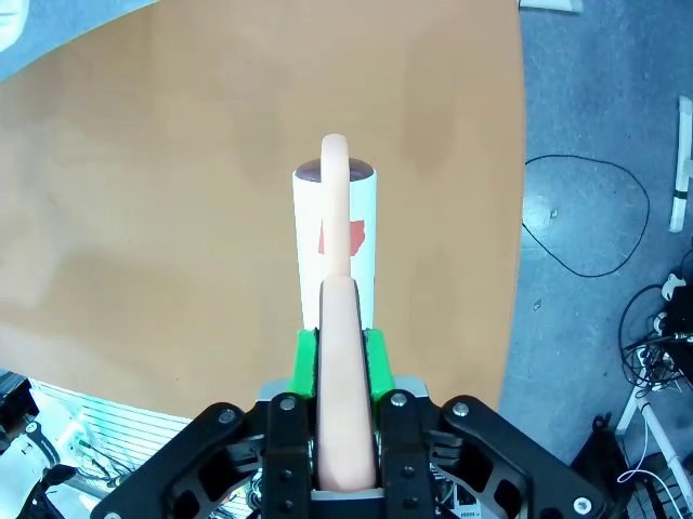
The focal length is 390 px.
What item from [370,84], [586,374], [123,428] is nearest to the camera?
[370,84]

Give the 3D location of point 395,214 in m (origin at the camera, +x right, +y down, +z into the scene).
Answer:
(0.051, -0.054, 0.407)

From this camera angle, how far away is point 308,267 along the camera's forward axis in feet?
0.67

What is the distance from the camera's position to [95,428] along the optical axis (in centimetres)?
79.2

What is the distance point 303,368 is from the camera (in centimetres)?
13.0

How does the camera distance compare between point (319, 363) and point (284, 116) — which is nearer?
point (319, 363)

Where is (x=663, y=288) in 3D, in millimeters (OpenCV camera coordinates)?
(1236, 85, 1172)

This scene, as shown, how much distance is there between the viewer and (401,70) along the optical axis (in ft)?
1.15

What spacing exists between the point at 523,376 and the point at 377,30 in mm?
1456

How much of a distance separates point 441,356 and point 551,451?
161.4 cm

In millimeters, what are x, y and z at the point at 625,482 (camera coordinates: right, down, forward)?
(1346, 1049, 1331)

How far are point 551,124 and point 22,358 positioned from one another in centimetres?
158.4

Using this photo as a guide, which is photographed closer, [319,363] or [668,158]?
[319,363]

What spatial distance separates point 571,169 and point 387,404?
4.247 feet

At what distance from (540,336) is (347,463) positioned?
4.850 ft

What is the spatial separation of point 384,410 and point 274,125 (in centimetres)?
35.2

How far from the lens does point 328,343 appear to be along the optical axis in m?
0.14

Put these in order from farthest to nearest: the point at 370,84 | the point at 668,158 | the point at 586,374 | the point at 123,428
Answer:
the point at 586,374 → the point at 668,158 → the point at 123,428 → the point at 370,84

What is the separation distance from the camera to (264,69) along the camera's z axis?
0.37 metres

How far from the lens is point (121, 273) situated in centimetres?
49.1

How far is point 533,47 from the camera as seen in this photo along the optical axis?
984mm

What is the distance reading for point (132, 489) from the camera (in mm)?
75

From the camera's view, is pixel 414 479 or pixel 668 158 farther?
pixel 668 158
